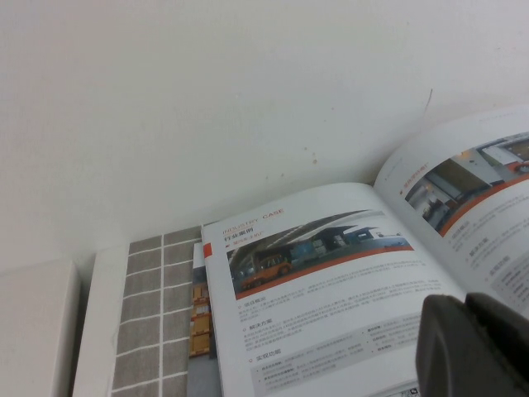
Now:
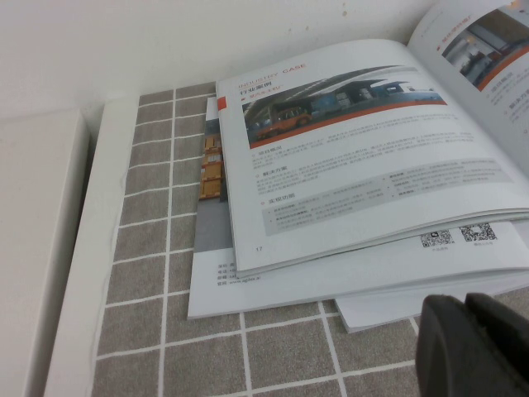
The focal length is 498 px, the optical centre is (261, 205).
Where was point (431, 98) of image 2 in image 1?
[398, 244]
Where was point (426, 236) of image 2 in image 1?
[406, 394]
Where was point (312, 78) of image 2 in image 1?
[290, 225]
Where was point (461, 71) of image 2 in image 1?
[424, 216]
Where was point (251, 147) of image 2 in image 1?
[237, 298]
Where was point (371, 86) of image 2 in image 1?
[344, 233]
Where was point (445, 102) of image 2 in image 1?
[412, 248]
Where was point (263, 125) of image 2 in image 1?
[247, 274]
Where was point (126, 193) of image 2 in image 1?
[118, 353]
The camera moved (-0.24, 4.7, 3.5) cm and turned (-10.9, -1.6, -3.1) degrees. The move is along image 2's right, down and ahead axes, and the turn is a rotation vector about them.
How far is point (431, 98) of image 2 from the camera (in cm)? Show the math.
Same point in image 1: (398, 244)
Lens distortion: small
Corrected for the turn = (398, 244) rotated by (10.9, 1.6, 3.1) degrees = (414, 157)
Shift in y = 157 − 98 = 59 px
Pixels from centre = 157 − 205 = -48 px
Depth = (focal length × move down − pixels from centre × move ahead) ÷ shift = (498 × 4.7 − (-48) × 3.5) ÷ 59 = (2340.6 − (-168)) ÷ 59 = 2508.6 ÷ 59 = 42.5 cm
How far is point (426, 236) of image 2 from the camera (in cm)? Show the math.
Same point in image 1: (406, 394)
Lens distortion: small
Corrected for the turn = (406, 394) rotated by (10.9, 1.6, 3.1) degrees = (406, 300)
Shift in y = 300 − 236 = 64 px
Pixels from centre = 300 − 205 = 95 px
Depth = (focal length × move down − pixels from centre × move ahead) ÷ shift = (498 × 4.7 − 95 × 3.5) ÷ 64 = (2340.6 − 332.5) ÷ 64 = 2008.1 ÷ 64 = 31.4 cm
